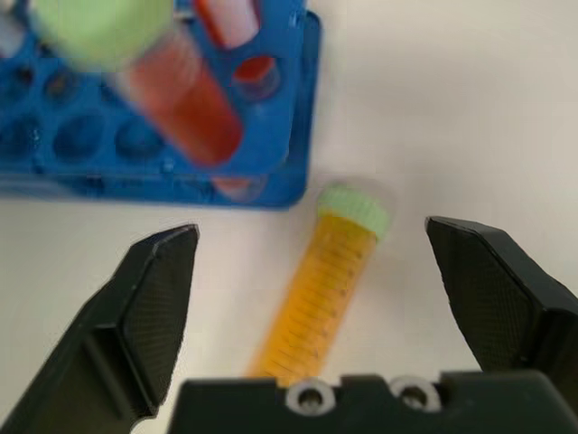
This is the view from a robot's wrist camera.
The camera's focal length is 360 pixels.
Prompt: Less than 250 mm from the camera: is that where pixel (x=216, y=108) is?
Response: yes

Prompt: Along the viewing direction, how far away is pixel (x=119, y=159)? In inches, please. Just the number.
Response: 6.2

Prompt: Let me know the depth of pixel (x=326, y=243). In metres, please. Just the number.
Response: 0.161

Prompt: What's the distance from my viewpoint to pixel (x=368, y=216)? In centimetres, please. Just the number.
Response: 15.8

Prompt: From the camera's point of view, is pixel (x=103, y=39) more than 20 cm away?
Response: no

